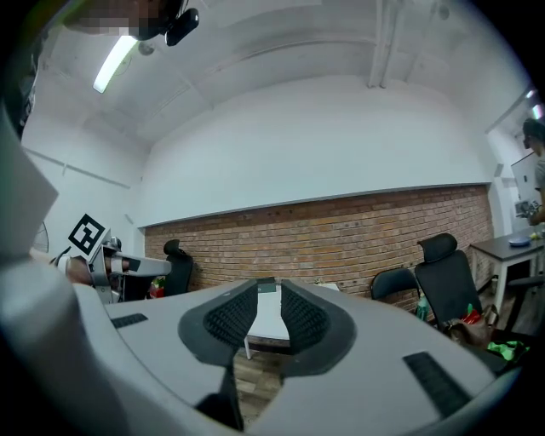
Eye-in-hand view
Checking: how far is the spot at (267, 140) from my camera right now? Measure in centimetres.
I'd estimate 111 cm.

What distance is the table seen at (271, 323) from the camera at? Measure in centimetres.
That's 54 cm.

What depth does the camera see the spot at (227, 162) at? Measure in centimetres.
Maybe 118 cm.

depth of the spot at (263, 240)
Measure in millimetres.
Somewhere near 1145 mm.

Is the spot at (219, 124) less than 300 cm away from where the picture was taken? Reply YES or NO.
YES

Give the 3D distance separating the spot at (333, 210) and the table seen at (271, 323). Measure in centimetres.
92 cm

